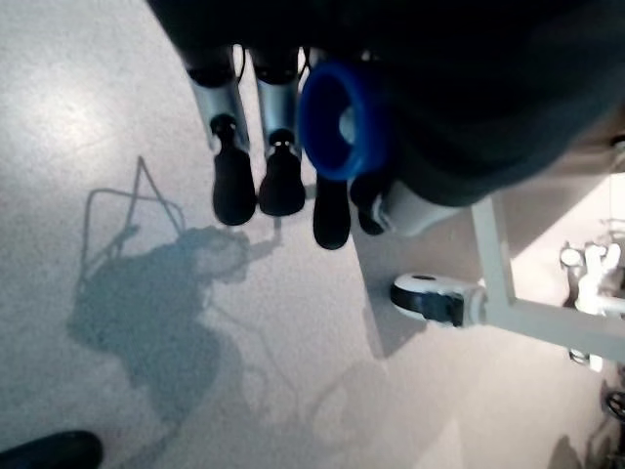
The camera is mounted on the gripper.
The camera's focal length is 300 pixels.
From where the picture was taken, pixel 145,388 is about 35.5 cm away.
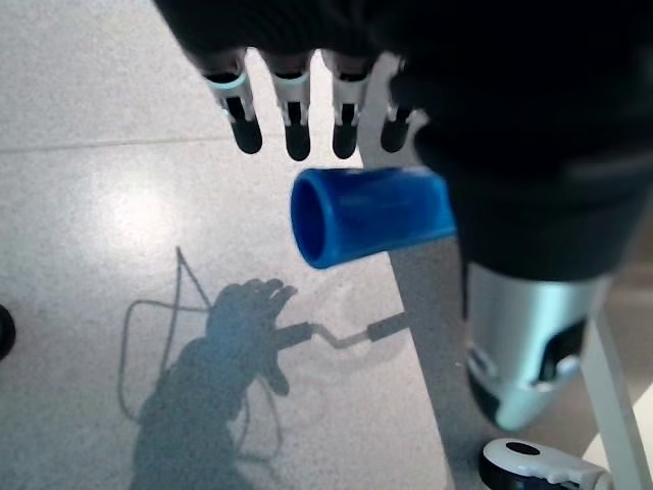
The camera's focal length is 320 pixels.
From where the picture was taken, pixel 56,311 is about 29.9 cm away.
